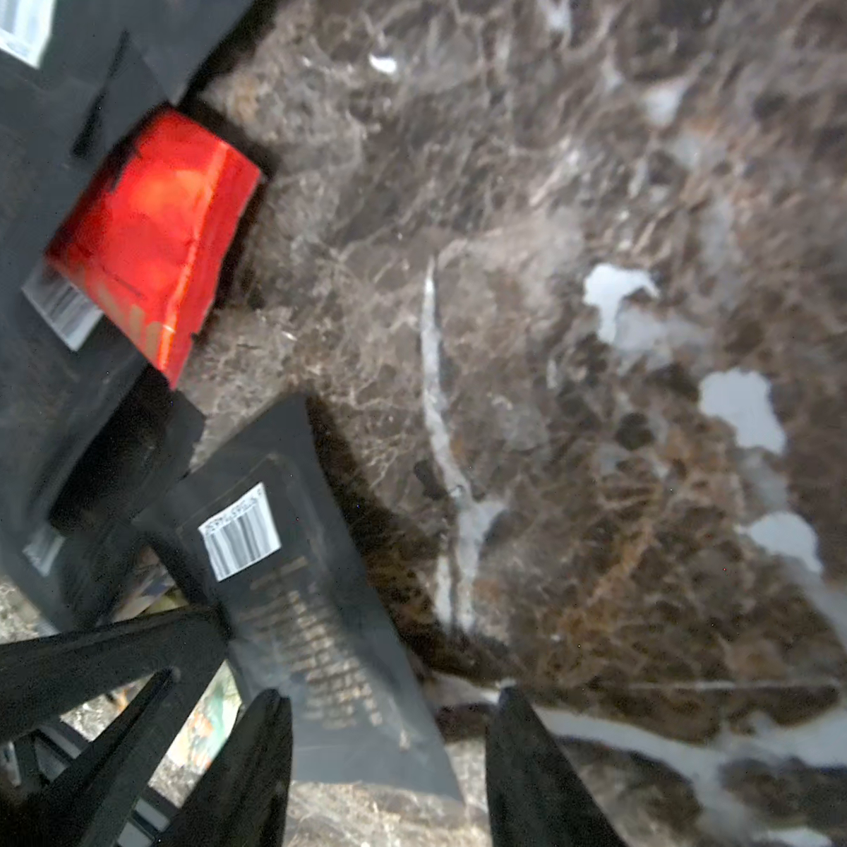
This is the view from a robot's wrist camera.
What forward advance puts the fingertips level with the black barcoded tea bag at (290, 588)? 0.027 metres
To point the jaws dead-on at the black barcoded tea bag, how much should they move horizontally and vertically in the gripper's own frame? left 0.023 metres and up 0.003 metres
